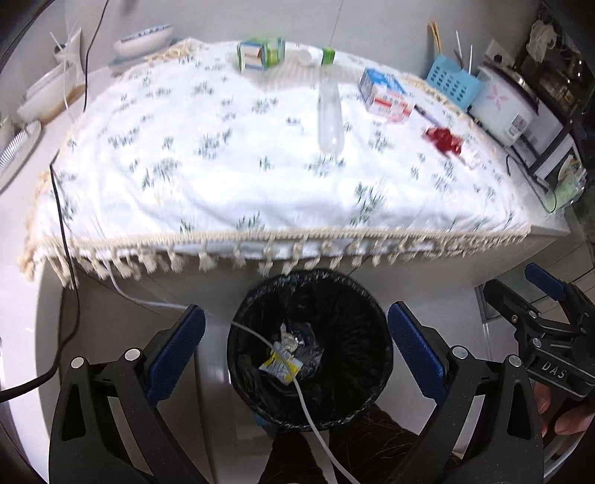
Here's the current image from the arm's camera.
Which one is more distant from the lens: the black bag liner at pixel (310, 346) or the surface at (361, 309)?
[a] the black bag liner at pixel (310, 346)
[b] the surface at (361, 309)
a
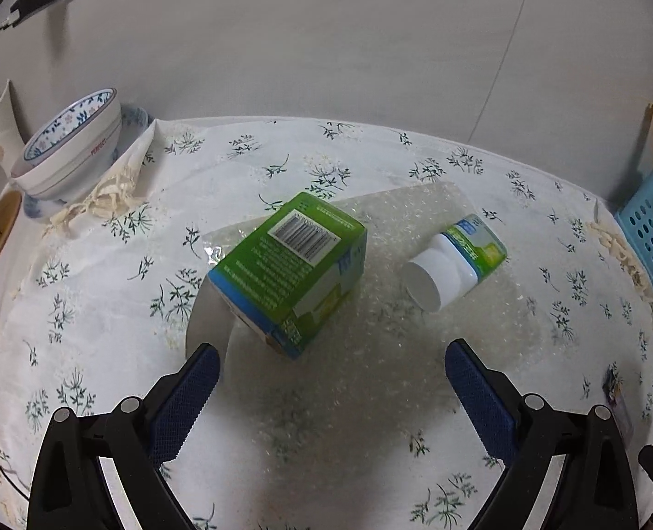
Which one is more distant from the lens: the bubble wrap at pixel (393, 317) or the green box at pixel (288, 271)?
[a] the green box
[b] the bubble wrap
b
